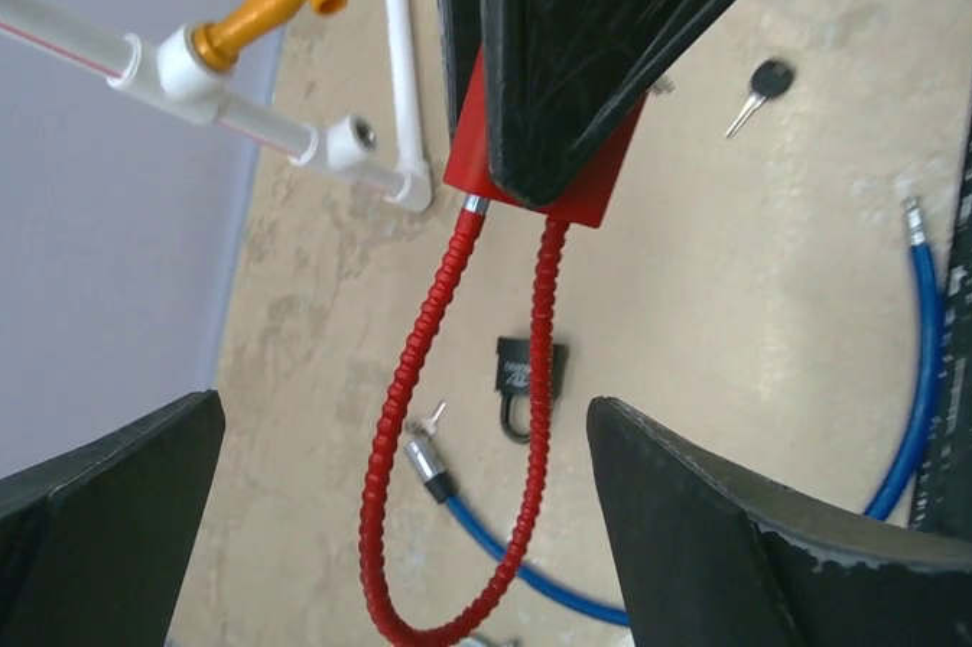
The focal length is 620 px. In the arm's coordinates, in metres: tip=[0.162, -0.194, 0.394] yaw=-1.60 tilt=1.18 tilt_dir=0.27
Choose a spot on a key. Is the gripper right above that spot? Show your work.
Key: pixel (771, 77)
Going straight down, the gripper lands at: (718, 440)
Offset right in the picture: about 0.066 m
Offset up in the picture: about 0.264 m
Picture right, in the arm's axes = (cos(yaw), sin(yaw)) = (cos(-1.60), sin(-1.60)) = (-0.029, -1.000)
Picture up, in the arm's axes = (-sin(yaw), cos(yaw)) = (1.000, -0.029)
Move = offset right * picture right + offset up * picture up = 0.066 * (-0.029, -1.000) + 0.264 * (1.000, -0.029) = (0.262, -0.074) m
Target = tip + move = (0.162, -0.194) + (0.262, -0.074) = (0.424, -0.268) m
Length of the move = sqrt(0.262^2 + (-0.074)^2) = 0.272 m
Lined up (within 0.02 m)? 0.272 >= 0.02, so no
